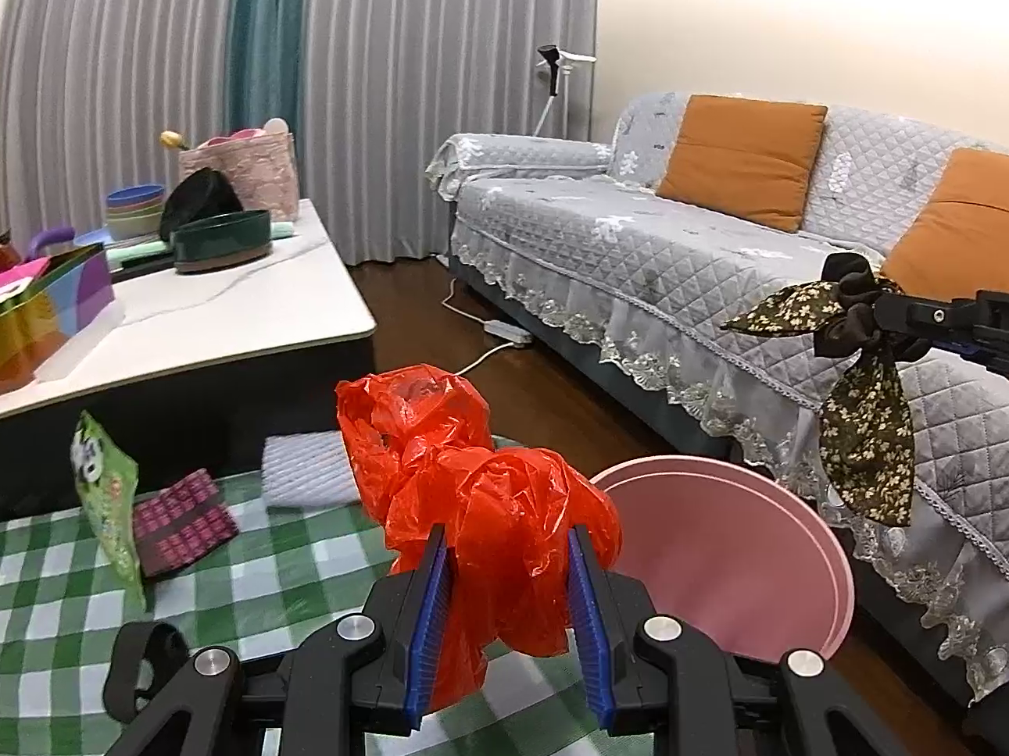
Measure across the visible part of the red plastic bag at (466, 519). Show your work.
Physical size: about 5.7 cm
Edge pixels: (388, 546), (584, 479)
Size in the image = sqrt((584 - 388)^2 + (546 - 479)^2) = 207 px
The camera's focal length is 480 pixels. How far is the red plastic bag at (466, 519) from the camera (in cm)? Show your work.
Depth = focal length * physical size / size in the image = 480 * 5.7 / 207 = 13.2 cm
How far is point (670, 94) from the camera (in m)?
1.43
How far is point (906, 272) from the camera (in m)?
0.46
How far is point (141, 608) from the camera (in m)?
0.21
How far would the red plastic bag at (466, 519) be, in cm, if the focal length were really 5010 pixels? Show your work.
Depth = focal length * physical size / size in the image = 5010 * 5.7 / 207 = 138.0 cm
